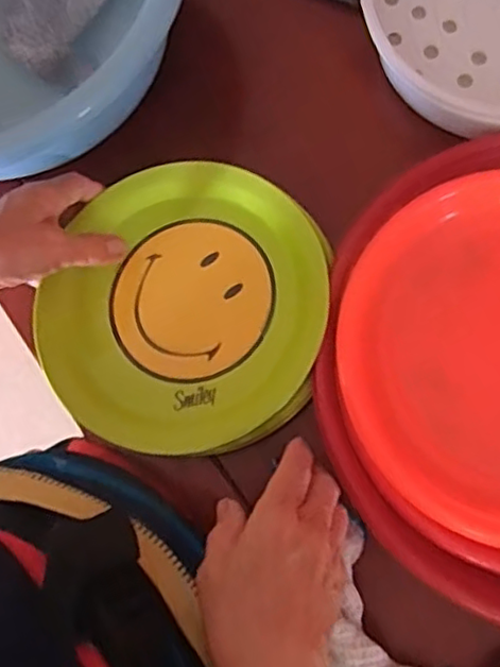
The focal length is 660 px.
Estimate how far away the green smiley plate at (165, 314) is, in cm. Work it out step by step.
Edge pixels: (32, 308), (329, 308)
True size ≈ 20.4 cm
Apparent size = 329 - 32 = 297 px
Distance from the camera = focal length * true size / apparent size = 660 * 20.4 / 297 = 45.3 cm
